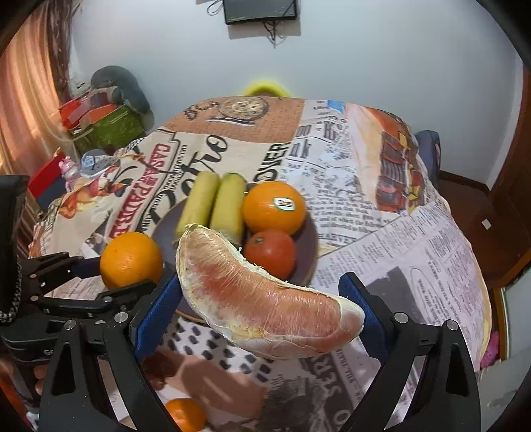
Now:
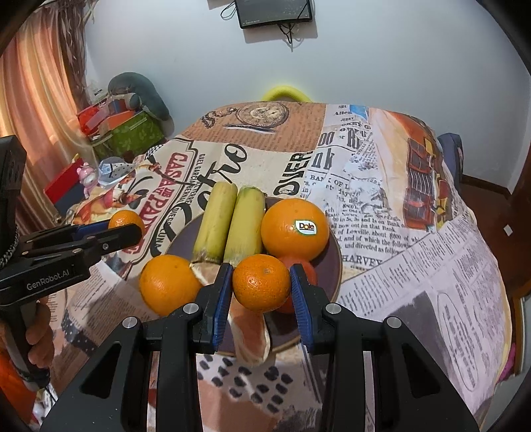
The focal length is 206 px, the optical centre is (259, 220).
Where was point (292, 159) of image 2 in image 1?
[271, 149]
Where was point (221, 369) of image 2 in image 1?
[209, 342]
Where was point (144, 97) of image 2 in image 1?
[125, 91]
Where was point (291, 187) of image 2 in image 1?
[270, 174]
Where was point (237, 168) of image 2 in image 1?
[218, 158]
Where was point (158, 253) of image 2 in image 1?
hidden
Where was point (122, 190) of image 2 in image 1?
[107, 179]
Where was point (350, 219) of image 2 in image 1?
[325, 202]
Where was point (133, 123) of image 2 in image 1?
[114, 117]
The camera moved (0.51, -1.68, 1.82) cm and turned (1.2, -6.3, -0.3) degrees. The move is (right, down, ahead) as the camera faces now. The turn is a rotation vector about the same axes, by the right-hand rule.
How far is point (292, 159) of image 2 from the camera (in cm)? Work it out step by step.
In image 1: (271, 149)
Lens distortion: small
Corrected for the turn = (271, 149) rotated by (-1.2, 6.3, 0.3) degrees = (294, 153)
Shift in y = 153 - 159 = -6 px, too small to triangulate
Depth by eye ≈ 35.8 cm
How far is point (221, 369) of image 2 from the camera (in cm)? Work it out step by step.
In image 1: (209, 342)
Lens distortion: too large to triangulate
Depth by eye ≈ 14.4 cm
